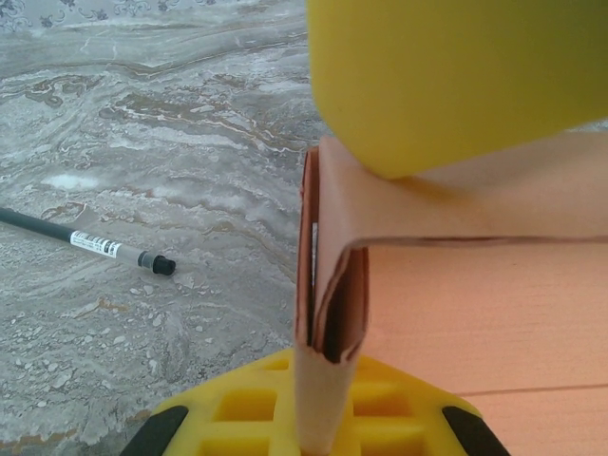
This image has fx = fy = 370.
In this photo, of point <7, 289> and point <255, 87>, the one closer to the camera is point <7, 289>.
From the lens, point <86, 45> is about 33.3 centimeters away.
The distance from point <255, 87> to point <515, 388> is 24.9 centimeters.
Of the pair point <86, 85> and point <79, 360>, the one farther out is point <86, 85>.
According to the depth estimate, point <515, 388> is 11.9 centimeters from the camera.
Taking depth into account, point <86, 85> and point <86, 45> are 8.0 centimeters apart.
